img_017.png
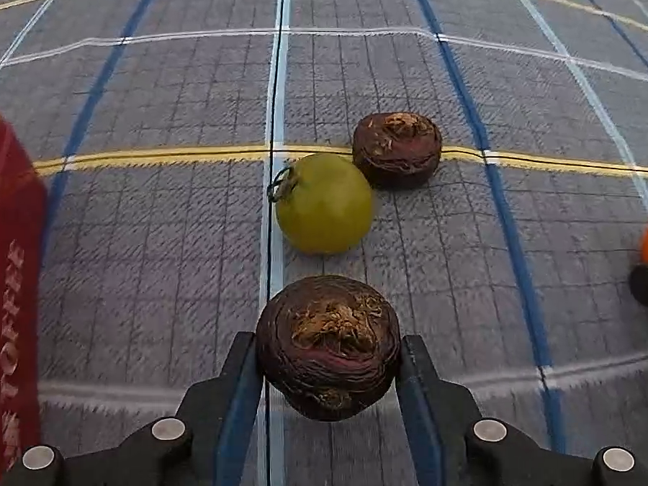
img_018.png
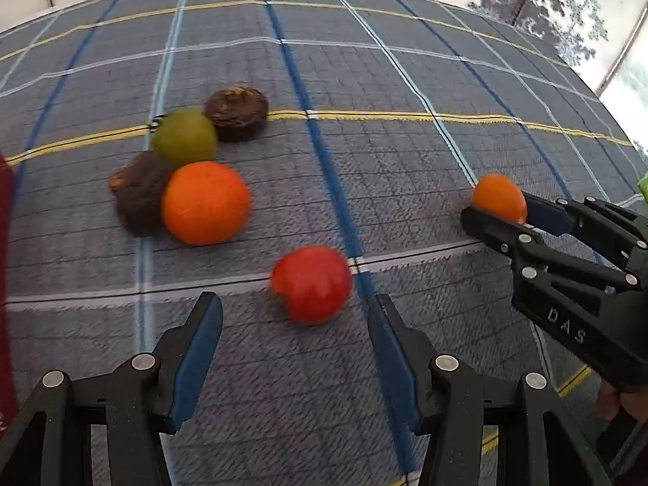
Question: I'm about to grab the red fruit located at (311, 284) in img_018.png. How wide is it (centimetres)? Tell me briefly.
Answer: About 3.1 centimeters, judging by the image.

